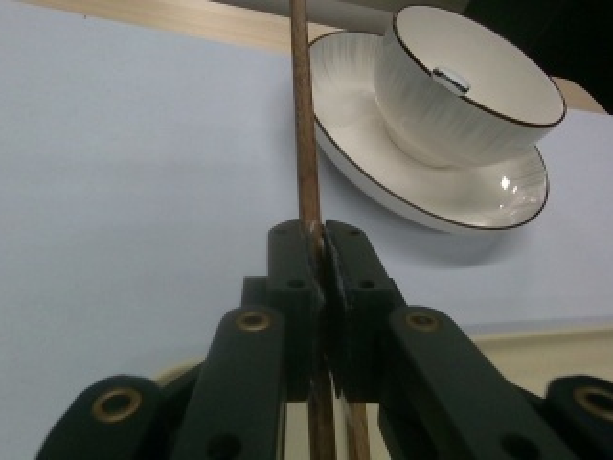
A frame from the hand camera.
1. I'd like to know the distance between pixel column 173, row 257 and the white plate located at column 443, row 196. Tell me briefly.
It comes to 17.4cm.
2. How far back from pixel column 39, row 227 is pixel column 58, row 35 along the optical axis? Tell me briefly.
6.7cm.
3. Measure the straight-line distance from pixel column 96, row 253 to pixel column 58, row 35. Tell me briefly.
I'd say 15.2cm.
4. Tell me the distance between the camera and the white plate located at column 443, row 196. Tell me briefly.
Approximately 27.1cm.
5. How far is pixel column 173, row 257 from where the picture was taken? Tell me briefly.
It's roughly 18.2cm from the lens.
